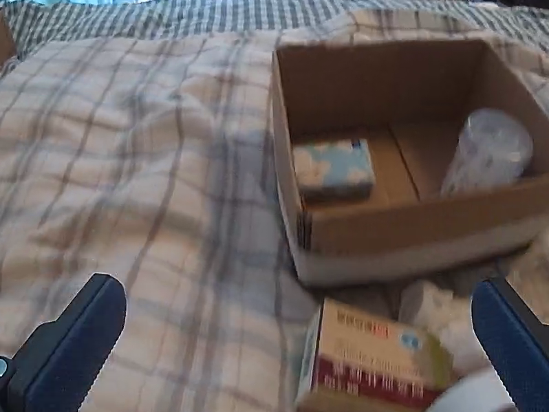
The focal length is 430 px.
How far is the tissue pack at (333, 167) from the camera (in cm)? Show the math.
Real size ≈ 5.6 cm
Edges: (332, 141), (335, 200)
Apparent size = √((335 - 332)² + (200 - 141)²) = 59 px
Distance from the camera = focal length × real size / apparent size = 430 × 5.6 / 59 = 40.8 cm
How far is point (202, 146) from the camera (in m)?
0.376
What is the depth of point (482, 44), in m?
0.388
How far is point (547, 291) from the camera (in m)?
0.299
